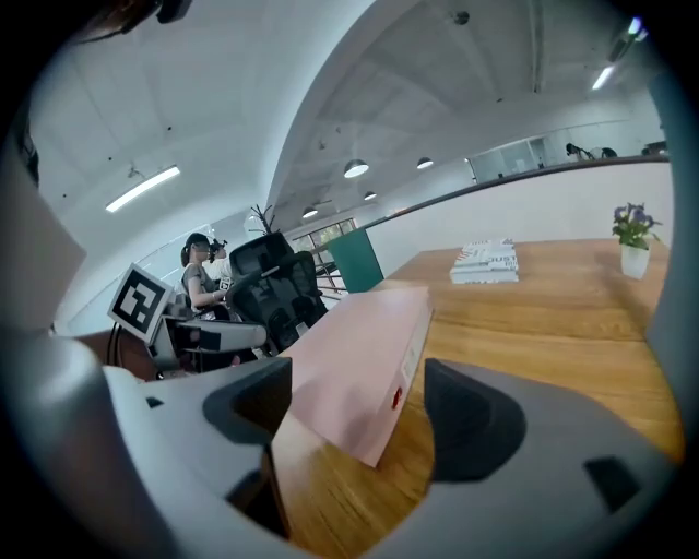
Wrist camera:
Need depth of the spot at pixel 253,250 from the camera. Measure in cm. Number only.
68.8

Need depth of the pink box at 362,376 from the camera. Measure in cm. Number only.
18.9

Need depth of the spot at pixel 354,251 from the camera. Measure in cm. Number only.
127.0

Need depth of the spot at pixel 321,348 from the camera. Measure in cm. Number only.
27.5

